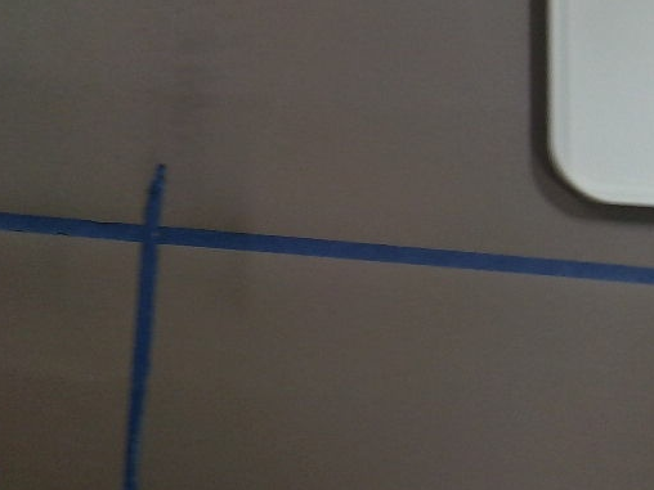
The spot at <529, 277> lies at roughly 334 millimetres from the camera.
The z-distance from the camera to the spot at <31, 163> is 332 millimetres.
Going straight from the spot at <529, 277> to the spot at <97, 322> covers 238 millimetres.
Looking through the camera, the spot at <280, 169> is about 337 millimetres away.
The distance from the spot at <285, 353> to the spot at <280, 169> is 102 millimetres.
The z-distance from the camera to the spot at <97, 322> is 321 millimetres.
